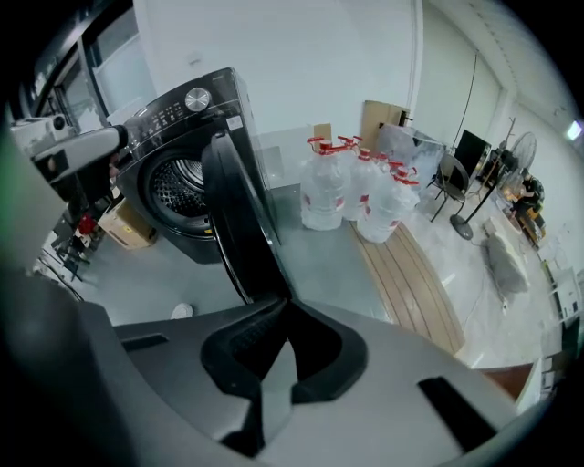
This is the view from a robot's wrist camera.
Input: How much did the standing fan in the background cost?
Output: The photo can't tell us what the fan cost.
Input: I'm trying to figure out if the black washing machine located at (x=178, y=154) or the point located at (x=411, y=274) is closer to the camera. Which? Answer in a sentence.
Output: Comparing the black washing machine located at (x=178, y=154) with the point located at (x=411, y=274), the nearer to the camera is the black washing machine.
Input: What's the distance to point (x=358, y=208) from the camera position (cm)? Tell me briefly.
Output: From the lens, point (x=358, y=208) is about 91.9 cm away.
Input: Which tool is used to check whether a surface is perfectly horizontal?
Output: A spirit level.
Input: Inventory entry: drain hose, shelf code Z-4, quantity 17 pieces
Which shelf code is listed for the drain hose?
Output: The drain hose is listed under shelf code Z-4.
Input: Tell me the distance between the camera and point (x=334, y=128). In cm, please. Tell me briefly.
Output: The depth of point (x=334, y=128) is 106.6 cm.
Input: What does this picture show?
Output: It shows a wide-angle view past a gripper toward a front-loading machine with its round door open, with large clear plastic bottles nearby.
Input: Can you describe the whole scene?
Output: The view is through a fisheye lens in a bright room with white walls and a pale floor, with a gripper in the foreground. A dark front-loading machine stands open on the left, and a group of clear bottles with red tops sits near the middle. Farther back on the right are a chair, a standing fan and assorted clutter.
